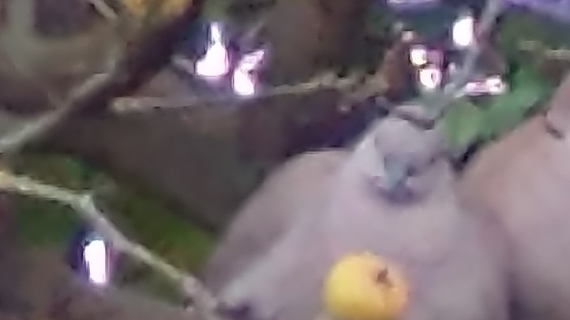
please estimate depth for the round yellow fruit at x=365, y=292
Give it in m. Tell me briefly.
Answer: Maybe 1.16 m.
please estimate depth for the surface at x=269, y=258
Give it in m. Tell me briefly.
Answer: I'd say 1.36 m.
Where along the depth axis is the surface at x=507, y=295, counting from the camera in m? Tell me briefly.
Answer: 1.36 m from the camera.
How far into the scene is the surface at x=222, y=186, counting from the camera in m? Tell me briefly.
Answer: It's 1.47 m away.
Using depth, how far is the surface at x=331, y=29 from the round yellow fruit at x=365, y=292 in m? Tell me briefly.
Answer: It's about 0.35 m.
